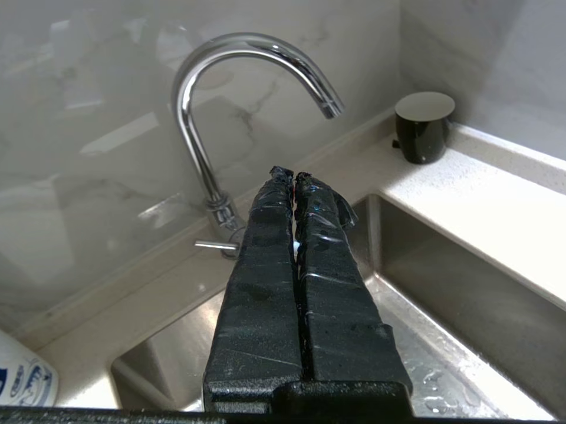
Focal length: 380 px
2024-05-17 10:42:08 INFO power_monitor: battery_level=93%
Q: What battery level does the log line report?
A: The log line reports a battery level of 93%.
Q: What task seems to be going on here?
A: The gripper is held over a kitchen sink, but it isn't clear what task it is doing.
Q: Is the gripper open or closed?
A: The gripper is closed, or very nearly so.
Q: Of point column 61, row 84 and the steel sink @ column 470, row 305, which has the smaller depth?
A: point column 61, row 84
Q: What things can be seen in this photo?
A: Sink, tap, upturned dark cup, countertop, part of a white container, gripper
